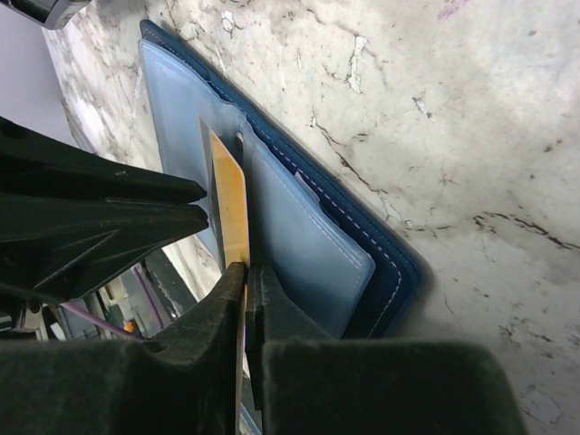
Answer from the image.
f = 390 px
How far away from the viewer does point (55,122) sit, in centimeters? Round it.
Close to 67 cm.
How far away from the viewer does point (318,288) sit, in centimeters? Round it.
Close to 12 cm.
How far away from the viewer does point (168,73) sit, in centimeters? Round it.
Close to 16 cm.
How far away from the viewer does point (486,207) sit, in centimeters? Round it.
Close to 7 cm.
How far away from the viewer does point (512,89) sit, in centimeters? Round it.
Close to 6 cm.
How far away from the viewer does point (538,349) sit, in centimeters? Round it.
Close to 8 cm.
